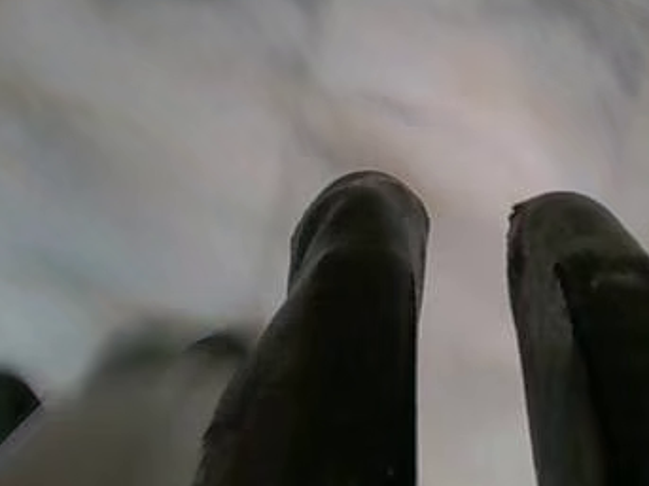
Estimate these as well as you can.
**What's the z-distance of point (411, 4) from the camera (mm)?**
658 millimeters

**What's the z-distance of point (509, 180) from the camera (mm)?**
661 millimeters

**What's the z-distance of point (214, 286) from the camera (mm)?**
665 millimeters

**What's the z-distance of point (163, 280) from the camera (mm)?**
665 millimeters

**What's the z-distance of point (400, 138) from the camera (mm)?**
662 millimeters

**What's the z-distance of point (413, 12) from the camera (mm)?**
659 millimeters

